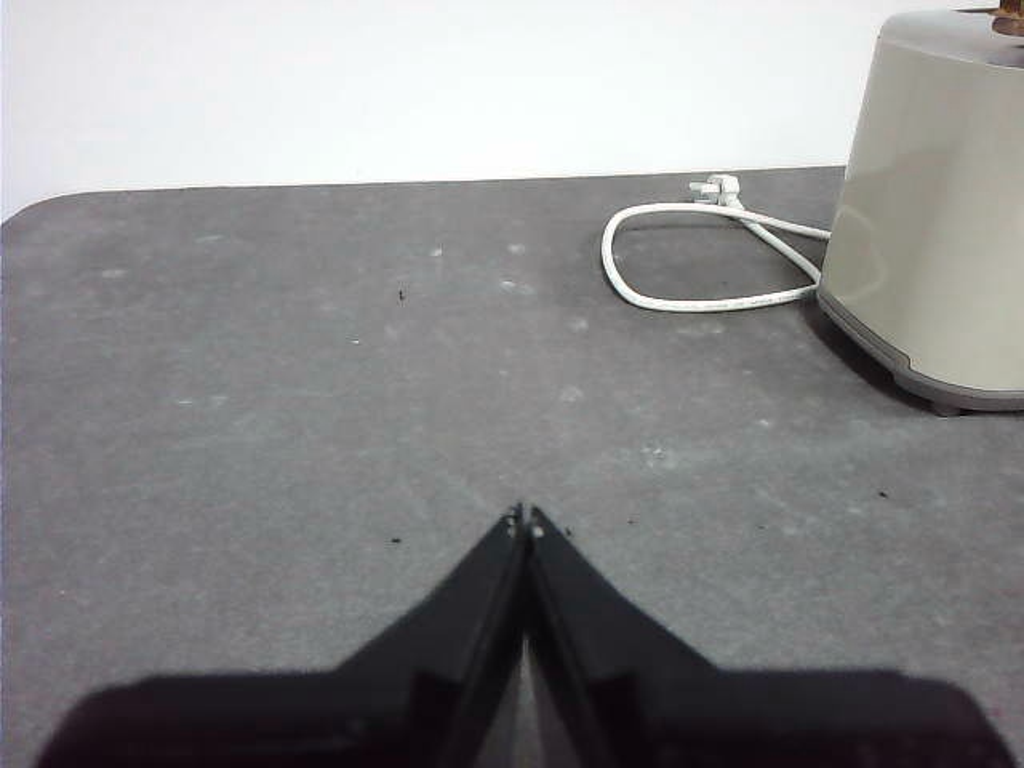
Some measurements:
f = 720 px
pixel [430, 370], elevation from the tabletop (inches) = 0
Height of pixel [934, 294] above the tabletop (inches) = 3
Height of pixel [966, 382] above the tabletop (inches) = 1
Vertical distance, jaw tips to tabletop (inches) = 5
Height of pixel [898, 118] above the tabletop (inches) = 5
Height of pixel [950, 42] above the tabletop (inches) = 7
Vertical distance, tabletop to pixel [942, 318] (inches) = 2
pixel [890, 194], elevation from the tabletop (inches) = 4
